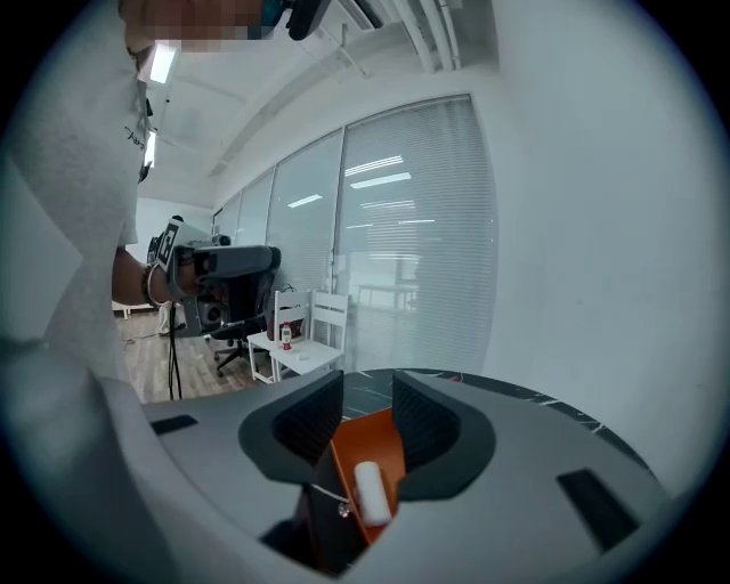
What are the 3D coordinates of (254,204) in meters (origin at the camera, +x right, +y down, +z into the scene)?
(-1.544, -1.174, 2.044)

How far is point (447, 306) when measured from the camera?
95.4 cm

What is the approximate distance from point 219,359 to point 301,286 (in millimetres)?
1375

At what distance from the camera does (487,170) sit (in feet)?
2.522

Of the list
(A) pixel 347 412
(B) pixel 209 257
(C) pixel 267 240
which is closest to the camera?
(B) pixel 209 257

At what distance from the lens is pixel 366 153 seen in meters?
1.146

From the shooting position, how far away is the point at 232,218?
2553 mm

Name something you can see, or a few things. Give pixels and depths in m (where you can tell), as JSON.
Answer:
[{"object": "white cylinder", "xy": [372, 491]}, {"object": "orange box", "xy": [372, 439], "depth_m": 0.238}]

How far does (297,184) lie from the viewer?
1562mm

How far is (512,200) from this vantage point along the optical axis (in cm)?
72.4

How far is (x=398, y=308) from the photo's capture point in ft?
3.609

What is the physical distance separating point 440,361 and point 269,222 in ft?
7.250

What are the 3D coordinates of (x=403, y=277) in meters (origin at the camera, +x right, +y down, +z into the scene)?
(0.252, -0.064, 1.083)

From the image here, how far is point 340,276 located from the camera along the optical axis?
132.6 cm

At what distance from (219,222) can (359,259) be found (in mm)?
3863

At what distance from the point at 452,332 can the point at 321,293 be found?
1001 mm

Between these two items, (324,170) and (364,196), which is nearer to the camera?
(364,196)

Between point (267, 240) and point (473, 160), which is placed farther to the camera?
point (267, 240)
